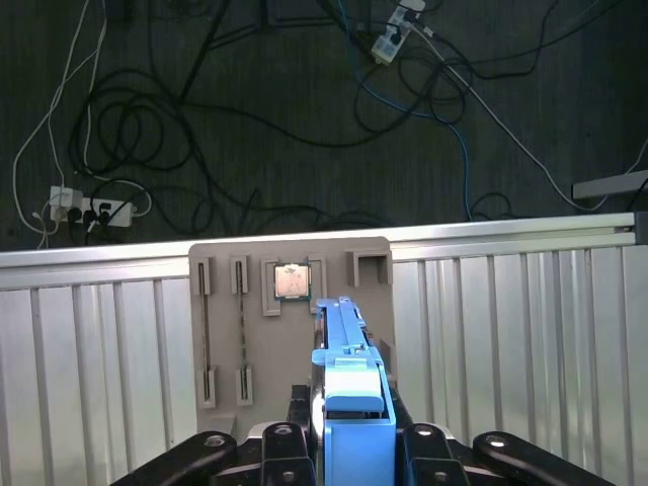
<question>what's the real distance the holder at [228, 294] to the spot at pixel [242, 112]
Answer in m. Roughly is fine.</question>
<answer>0.96</answer>
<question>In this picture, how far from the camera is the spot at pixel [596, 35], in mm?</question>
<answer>1337</answer>
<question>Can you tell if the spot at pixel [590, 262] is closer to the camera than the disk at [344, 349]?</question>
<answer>No.</answer>
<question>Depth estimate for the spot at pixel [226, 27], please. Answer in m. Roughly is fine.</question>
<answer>1.22</answer>
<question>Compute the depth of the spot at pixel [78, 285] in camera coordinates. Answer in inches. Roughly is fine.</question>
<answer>16</answer>
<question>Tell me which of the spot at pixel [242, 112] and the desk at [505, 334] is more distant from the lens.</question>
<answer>spot at pixel [242, 112]</answer>
